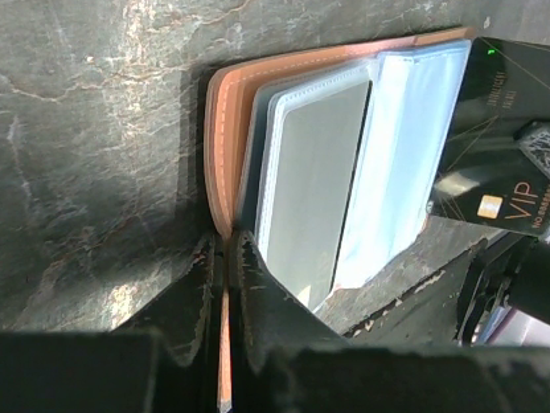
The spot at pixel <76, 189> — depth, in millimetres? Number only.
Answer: 110
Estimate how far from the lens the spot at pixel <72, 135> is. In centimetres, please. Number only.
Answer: 10.4
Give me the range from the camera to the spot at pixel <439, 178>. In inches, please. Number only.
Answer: 9.9
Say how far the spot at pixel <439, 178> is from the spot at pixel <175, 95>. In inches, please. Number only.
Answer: 6.6
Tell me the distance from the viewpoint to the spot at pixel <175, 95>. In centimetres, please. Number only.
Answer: 12.1
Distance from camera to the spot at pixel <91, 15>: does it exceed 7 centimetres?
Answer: Yes
